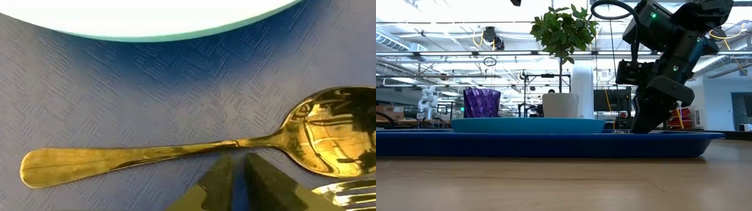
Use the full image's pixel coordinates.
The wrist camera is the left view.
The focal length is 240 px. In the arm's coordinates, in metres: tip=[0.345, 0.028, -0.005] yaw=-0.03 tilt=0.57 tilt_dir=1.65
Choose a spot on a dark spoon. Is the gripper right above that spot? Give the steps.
Dark spoon: pixel (220, 146)
Where the gripper would land: (237, 161)
Gap right in the image ≈ -0.008 m
Gap up in the image ≈ 0.007 m
Image right, in the arm's axes = (cos(yaw), sin(yaw)) = (cos(-0.03), sin(-0.03)) = (1.000, -0.030)
Image up, in the arm's axes = (-sin(yaw), cos(yaw)) = (0.030, 1.000)
Move = gap right * image right + gap up * image up = -0.008 * (1.000, -0.030) + 0.007 * (0.030, 1.000) = (-0.008, 0.007) m
Target = tip + move = (0.345, 0.028) + (-0.008, 0.007) = (0.337, 0.035) m
Distance to move = sqrt((-0.008)^2 + 0.007^2) = 0.011 m
Lined up (within 0.02 m)? 0.011 < 0.02, so yes
